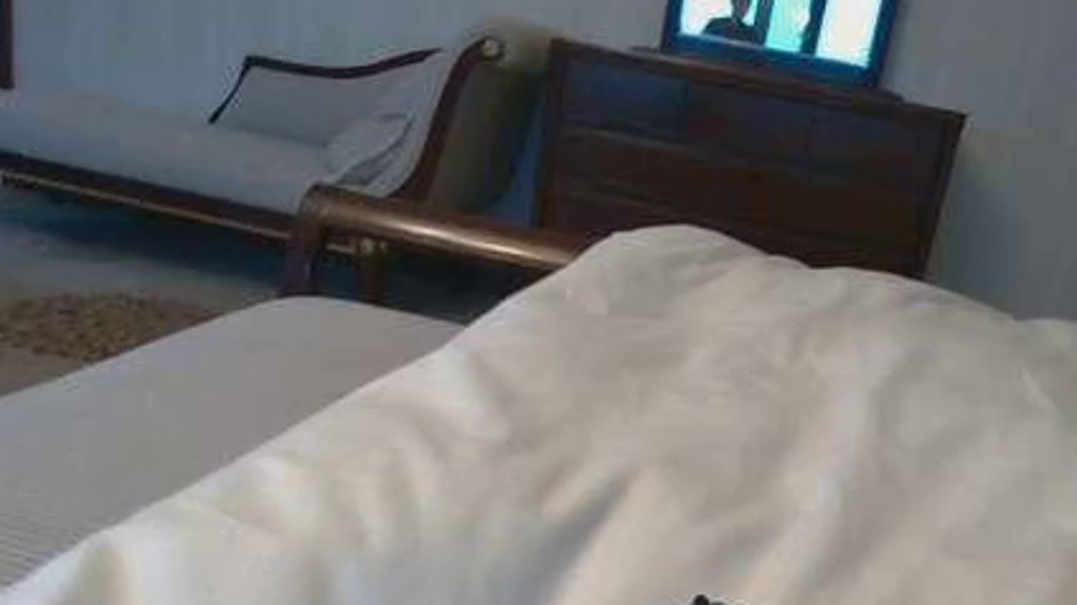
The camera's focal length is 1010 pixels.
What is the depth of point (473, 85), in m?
2.666
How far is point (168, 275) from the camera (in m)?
2.930
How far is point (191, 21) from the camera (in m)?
3.426
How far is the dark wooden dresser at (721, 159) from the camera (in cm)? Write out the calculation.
True size ≈ 112.5 cm
Edges: (544, 133), (944, 193)
Size in pixels = √((944 - 544)² + (193 - 133)²) = 404 px
Distance from the camera = focal length · true size / size in pixels = 1010 · 112.5 / 404 = 281.2 cm
